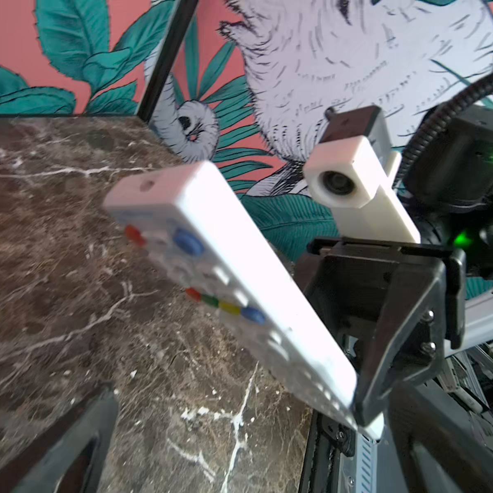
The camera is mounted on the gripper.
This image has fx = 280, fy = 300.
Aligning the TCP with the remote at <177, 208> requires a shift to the left.
